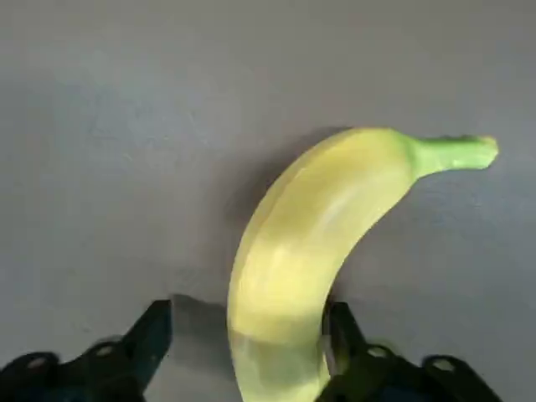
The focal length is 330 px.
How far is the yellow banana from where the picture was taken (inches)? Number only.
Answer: 4.6
